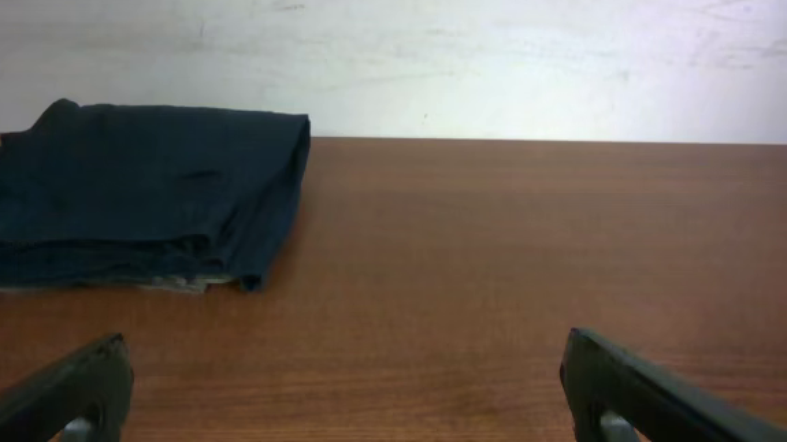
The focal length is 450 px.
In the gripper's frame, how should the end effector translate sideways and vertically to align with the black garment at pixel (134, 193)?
Left 183 millimeters and down 92 millimeters
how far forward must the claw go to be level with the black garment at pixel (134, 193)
269 millimeters
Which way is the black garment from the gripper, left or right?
Left
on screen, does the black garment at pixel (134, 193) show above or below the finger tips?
Above
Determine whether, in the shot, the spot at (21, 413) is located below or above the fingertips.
Below
